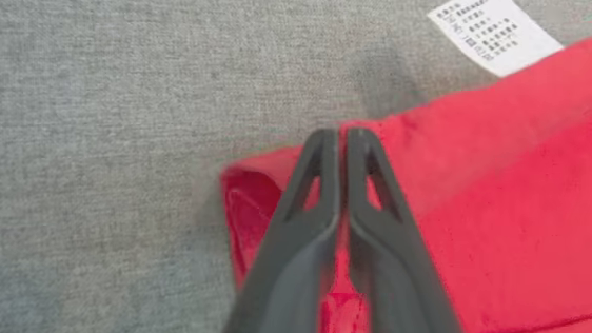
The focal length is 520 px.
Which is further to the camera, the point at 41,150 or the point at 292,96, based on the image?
the point at 292,96

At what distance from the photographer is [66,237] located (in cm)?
14.1

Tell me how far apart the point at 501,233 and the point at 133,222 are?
138 mm

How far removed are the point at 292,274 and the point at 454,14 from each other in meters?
0.17

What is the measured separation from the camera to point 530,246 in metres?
0.21

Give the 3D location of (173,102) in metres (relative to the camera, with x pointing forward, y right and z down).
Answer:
(0.156, -0.037, -0.019)

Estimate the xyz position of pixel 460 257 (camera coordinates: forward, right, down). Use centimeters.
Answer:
(19.1, 6.2, 3.4)

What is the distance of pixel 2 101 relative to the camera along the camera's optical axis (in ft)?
0.46

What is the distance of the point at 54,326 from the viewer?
13.8 centimetres

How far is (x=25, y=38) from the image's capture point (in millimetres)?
144

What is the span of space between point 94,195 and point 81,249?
0.01m

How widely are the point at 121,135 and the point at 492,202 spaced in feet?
0.46

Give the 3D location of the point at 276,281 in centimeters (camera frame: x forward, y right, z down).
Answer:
(7.1, -0.2, 1.5)

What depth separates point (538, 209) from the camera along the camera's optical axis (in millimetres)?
210

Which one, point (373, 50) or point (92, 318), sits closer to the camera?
point (92, 318)

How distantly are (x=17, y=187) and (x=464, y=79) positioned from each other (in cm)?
15.8

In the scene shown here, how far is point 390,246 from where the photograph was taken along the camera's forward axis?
77 millimetres

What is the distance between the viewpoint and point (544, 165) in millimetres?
213

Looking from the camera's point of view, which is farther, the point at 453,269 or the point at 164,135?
the point at 453,269

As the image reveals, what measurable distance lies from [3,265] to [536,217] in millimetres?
189

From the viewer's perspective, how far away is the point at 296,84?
0.17m
